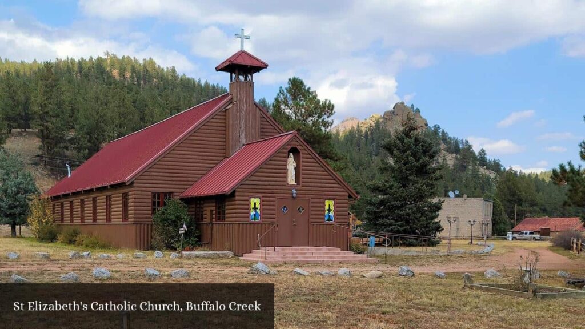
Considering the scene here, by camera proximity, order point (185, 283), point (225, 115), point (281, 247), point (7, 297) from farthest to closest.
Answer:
point (225, 115) > point (281, 247) > point (185, 283) > point (7, 297)

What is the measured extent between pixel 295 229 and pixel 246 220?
95.9 inches

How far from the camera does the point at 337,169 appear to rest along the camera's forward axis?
2154 inches

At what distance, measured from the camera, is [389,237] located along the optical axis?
44.0m

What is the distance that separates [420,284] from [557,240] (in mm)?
34988

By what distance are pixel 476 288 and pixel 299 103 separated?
4053 centimetres

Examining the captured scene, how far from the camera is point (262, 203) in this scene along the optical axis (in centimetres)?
2956

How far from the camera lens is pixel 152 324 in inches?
457

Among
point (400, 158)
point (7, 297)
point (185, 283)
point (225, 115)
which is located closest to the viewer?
point (7, 297)

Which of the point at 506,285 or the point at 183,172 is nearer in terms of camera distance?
the point at 506,285

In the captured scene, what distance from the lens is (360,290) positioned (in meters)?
16.6

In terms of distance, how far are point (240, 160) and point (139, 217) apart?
5.54 m

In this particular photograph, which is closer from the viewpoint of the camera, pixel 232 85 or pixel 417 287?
pixel 417 287

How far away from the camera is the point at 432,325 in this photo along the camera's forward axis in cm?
1244

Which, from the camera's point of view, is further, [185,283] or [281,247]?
[281,247]

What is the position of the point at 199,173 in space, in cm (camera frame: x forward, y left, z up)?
(3400, 473, -45)

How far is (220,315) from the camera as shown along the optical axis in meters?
12.7

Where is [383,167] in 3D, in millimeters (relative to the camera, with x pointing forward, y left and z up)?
(45125, -6086, -211)

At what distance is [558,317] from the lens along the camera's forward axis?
13.5 m

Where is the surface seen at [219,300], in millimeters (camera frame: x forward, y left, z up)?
(14383, 1573, -2919)

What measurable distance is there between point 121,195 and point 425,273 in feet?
56.8

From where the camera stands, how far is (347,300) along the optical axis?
1500 centimetres

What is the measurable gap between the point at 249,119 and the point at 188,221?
6.71m
